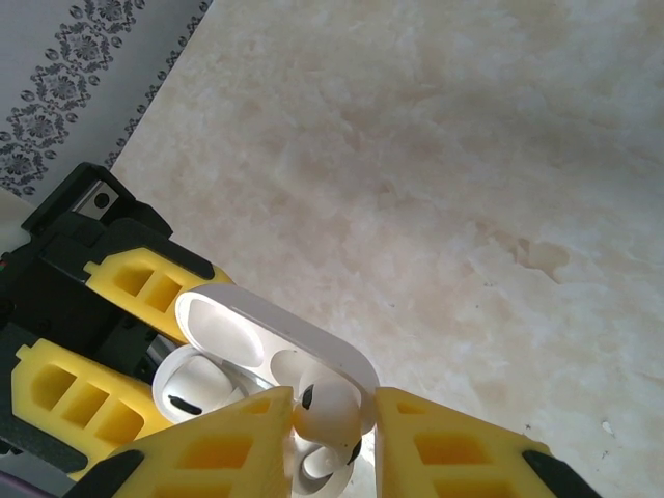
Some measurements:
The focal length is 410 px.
**Give an estimate of the distance between the seated earbud located at (192,389) and the spot at (161,243). Use inches.**
Approx. 2 inches

**In this picture, how far from the camera is the seated earbud located at (192,389) (inches)?**
Approx. 4 inches

**The spot at (465,246): more than 8 inches from the lens or not? Reply YES or NO.**
YES

**Pick the nearer of the spot at (209,100) and the spot at (522,116).**
The spot at (522,116)

**Verify: the spot at (447,451) has smaller depth from the camera than the spot at (161,243). Reply YES or NO.**
YES

**What is the distance between the camera and the spot at (410,258) (inches)?**
Approx. 14 inches

